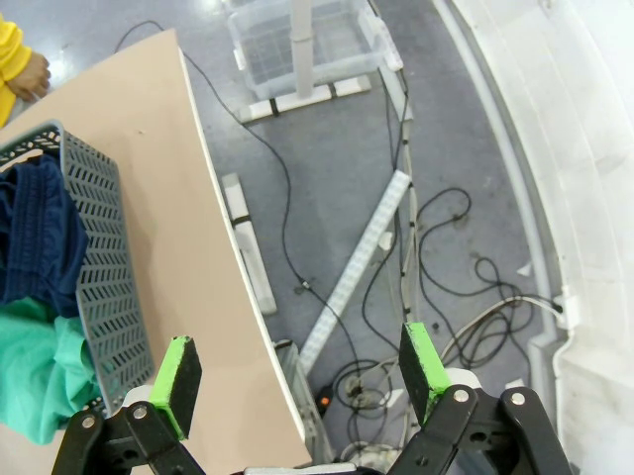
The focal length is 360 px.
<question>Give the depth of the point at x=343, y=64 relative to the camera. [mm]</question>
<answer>1157</answer>
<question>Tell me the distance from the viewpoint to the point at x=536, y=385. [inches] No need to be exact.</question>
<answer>48</answer>
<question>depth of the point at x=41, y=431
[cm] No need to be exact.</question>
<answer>24</answer>
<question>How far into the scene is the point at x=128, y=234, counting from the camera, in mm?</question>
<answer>393</answer>
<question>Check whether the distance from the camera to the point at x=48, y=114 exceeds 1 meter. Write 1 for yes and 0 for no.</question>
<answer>0</answer>
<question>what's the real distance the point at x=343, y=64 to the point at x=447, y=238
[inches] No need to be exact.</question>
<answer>29</answer>
